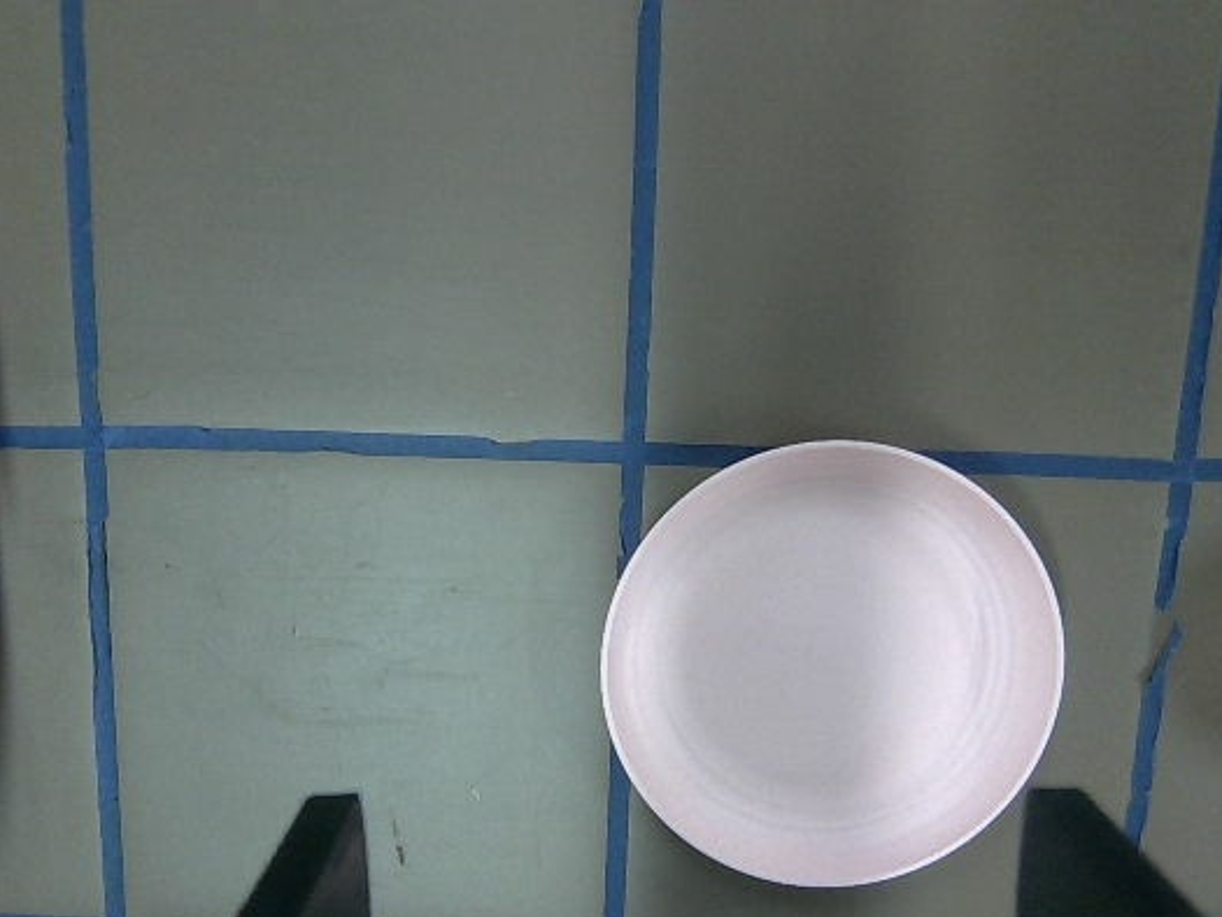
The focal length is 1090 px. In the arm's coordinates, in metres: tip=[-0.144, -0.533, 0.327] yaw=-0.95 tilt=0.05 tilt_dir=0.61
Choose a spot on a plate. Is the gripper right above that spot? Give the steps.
Plate: pixel (834, 664)
Where the gripper would land: (656, 537)
Offset right in the picture ≈ 0.080 m
Offset up in the picture ≈ -0.062 m
Picture right, in the arm's axes = (cos(yaw), sin(yaw)) = (cos(-0.95), sin(-0.95)) = (0.582, -0.813)
Picture up, in the arm's axes = (-sin(yaw), cos(yaw)) = (0.813, 0.582)
Move = offset right × picture right + offset up × picture up = 0.080 × (0.582, -0.813) + (-0.062) × (0.813, 0.582) = (-0.004, -0.101) m
Target = tip + move = (-0.144, -0.533) + (-0.004, -0.101) = (-0.148, -0.634) m
Length of the move = √((-0.004)² + (-0.101)²) = 0.101 m
Lined up (within 0.02 m)? 0.101 ≥ 0.02, so no
